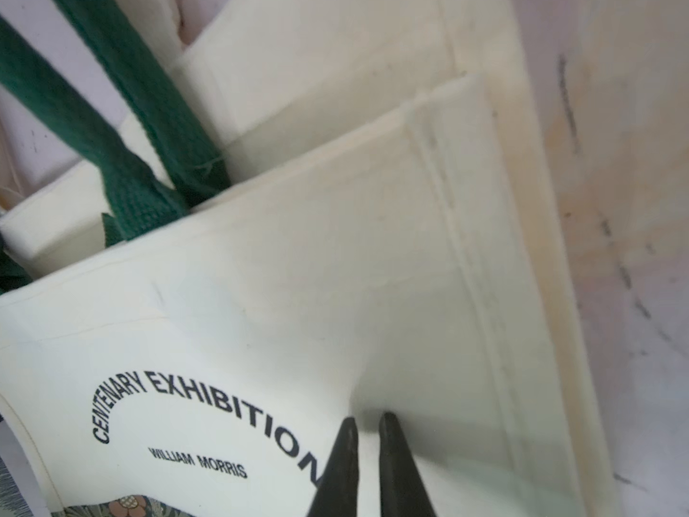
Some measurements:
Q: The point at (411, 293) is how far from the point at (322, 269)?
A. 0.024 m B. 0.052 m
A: A. 0.024 m
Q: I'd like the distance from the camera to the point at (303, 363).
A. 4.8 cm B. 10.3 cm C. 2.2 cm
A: B. 10.3 cm
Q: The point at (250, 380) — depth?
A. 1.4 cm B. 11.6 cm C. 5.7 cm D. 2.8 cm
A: B. 11.6 cm
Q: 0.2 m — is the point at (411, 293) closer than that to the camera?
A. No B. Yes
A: B. Yes
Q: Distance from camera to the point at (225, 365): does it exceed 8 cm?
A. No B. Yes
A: B. Yes
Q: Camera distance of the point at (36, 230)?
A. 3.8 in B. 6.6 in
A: B. 6.6 in
